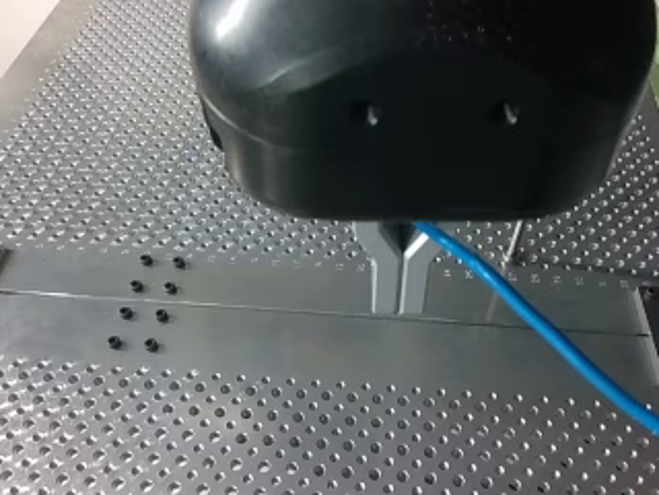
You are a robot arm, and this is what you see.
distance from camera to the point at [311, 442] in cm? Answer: 46
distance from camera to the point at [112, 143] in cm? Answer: 70
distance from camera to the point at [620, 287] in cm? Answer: 56
